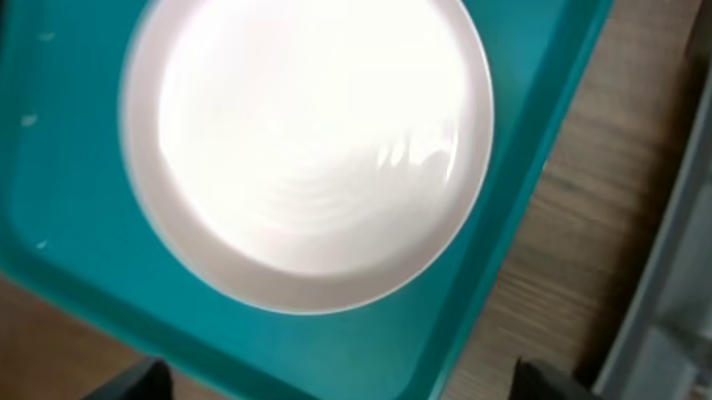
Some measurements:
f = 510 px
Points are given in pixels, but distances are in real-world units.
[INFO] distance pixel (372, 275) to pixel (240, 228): 7.5 cm
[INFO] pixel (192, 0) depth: 25.6 cm
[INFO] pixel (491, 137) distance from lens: 23.0 cm
